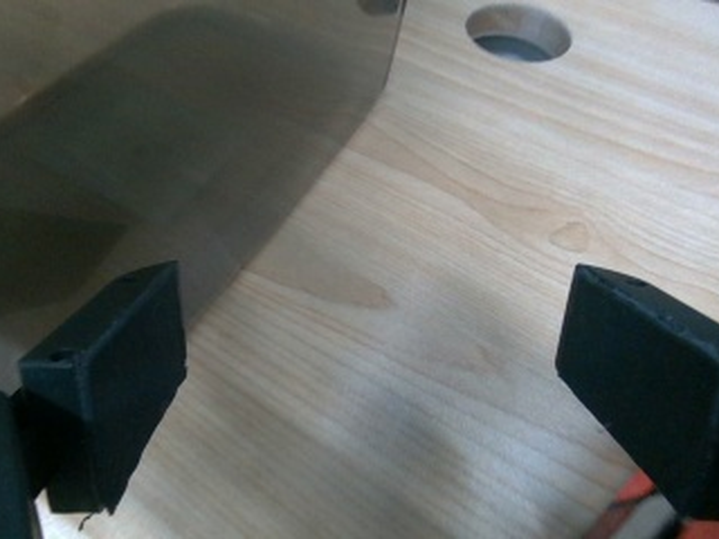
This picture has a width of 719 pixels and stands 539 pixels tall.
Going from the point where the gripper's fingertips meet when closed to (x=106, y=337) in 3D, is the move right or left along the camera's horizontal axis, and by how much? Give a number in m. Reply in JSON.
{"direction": "left", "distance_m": 0.036}

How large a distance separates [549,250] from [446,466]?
81 mm

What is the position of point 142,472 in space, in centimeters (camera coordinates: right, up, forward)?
(-5.5, -5.2, 12.0)

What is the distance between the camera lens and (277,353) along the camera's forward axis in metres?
0.140

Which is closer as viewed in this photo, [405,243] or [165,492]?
[165,492]

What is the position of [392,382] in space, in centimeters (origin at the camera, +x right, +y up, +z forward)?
(0.9, -3.2, 13.8)

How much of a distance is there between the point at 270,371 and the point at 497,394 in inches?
2.51

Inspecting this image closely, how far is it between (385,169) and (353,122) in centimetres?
2.8

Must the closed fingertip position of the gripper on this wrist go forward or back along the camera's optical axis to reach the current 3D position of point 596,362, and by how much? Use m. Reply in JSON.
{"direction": "back", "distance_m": 0.023}

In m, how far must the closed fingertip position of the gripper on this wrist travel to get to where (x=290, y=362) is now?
0.039

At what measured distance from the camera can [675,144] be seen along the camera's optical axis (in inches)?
7.91

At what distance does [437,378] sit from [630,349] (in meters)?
0.065

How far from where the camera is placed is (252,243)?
0.161m

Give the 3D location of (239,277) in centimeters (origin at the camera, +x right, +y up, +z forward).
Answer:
(-3.8, -0.3, 15.3)

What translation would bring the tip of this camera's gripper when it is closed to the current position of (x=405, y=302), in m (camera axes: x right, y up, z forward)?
(0.014, -0.004, 0.040)

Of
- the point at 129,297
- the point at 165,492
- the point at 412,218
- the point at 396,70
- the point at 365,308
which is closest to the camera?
the point at 129,297

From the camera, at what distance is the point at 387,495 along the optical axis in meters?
0.122

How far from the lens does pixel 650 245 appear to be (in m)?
0.172

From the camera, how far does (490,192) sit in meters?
0.181

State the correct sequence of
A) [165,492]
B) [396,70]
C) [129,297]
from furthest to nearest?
[396,70], [165,492], [129,297]

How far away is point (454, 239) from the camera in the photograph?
168mm

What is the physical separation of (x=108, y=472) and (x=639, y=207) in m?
0.184

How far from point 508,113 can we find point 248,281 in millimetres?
129

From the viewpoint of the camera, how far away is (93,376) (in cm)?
6.3

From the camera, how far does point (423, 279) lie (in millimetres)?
158

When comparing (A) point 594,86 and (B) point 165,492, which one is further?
(A) point 594,86

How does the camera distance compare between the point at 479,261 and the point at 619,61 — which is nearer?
the point at 479,261
